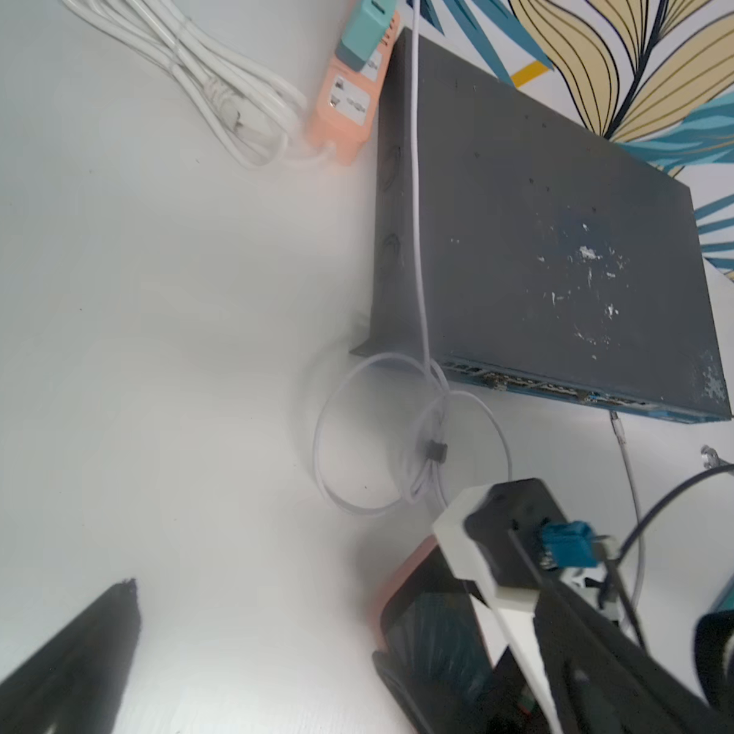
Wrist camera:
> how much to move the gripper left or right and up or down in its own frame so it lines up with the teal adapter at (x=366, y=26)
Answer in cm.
2.4 to the right; 16.3 up
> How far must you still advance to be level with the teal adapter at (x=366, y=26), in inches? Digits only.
12.8
